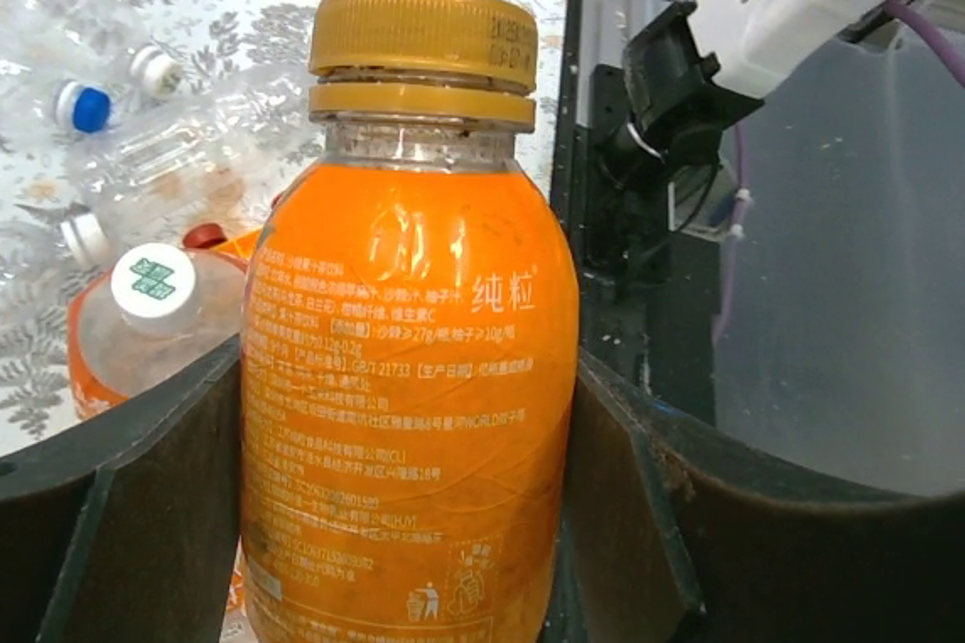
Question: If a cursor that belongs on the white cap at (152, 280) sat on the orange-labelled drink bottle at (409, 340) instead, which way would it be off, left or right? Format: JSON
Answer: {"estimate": "right"}

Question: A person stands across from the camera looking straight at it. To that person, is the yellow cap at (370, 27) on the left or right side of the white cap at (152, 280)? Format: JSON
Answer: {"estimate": "left"}

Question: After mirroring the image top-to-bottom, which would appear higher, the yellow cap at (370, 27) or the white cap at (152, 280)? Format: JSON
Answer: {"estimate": "the white cap"}

